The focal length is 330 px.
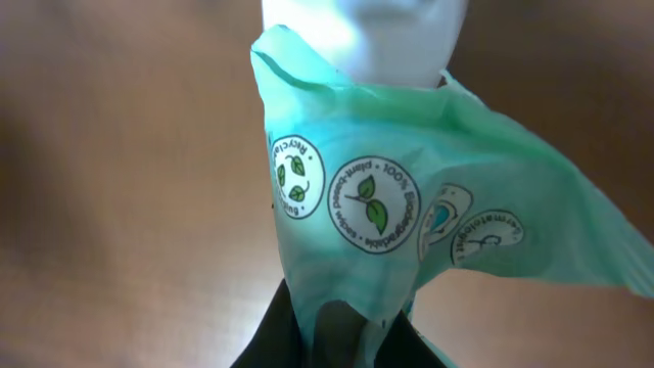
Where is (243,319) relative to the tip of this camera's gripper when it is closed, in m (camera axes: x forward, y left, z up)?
(0.112, 0.050, -0.051)

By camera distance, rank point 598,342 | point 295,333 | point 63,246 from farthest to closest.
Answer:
1. point 63,246
2. point 598,342
3. point 295,333

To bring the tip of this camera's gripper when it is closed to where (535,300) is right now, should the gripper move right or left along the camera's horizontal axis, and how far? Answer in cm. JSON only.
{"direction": "right", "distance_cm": 12.4}

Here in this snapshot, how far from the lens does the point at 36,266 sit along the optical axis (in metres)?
0.221

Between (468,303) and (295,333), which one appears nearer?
(295,333)

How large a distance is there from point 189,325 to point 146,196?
87 mm

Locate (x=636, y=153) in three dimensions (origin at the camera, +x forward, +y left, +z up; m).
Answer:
(0.189, -0.179, 0.017)

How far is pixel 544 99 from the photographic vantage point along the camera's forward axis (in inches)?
7.65

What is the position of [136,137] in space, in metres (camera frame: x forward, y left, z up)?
(0.217, 0.123, 0.030)

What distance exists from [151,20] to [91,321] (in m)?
0.202

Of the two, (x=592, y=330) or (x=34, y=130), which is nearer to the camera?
(x=592, y=330)

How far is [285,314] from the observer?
0.065 meters

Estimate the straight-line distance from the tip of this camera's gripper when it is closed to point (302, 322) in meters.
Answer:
0.031

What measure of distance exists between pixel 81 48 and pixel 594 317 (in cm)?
36.2

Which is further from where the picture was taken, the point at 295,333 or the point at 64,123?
the point at 64,123

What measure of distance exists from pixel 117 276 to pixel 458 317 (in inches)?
8.54

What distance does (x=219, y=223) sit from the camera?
0.689 ft

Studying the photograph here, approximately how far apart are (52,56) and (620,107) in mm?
361

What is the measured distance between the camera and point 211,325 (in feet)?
0.685

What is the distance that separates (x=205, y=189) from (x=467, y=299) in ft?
0.570

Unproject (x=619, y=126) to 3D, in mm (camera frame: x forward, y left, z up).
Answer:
(190, -171, 33)

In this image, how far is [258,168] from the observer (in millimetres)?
209

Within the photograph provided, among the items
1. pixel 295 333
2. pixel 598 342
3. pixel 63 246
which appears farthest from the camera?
pixel 63 246

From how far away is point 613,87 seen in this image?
0.627ft

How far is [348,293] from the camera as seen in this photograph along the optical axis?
0.211 ft

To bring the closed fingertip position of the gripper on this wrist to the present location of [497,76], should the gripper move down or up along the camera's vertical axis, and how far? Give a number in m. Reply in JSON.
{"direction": "up", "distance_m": 0.099}

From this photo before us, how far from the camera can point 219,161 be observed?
0.211 metres
